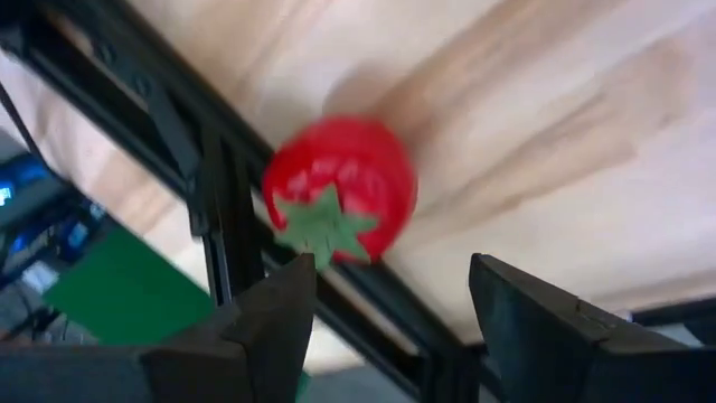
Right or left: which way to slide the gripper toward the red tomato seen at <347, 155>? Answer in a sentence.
To grasp the red tomato seen at <347, 155>, the jaws have to slide left.
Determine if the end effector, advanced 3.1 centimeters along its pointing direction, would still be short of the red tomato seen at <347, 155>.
Yes.
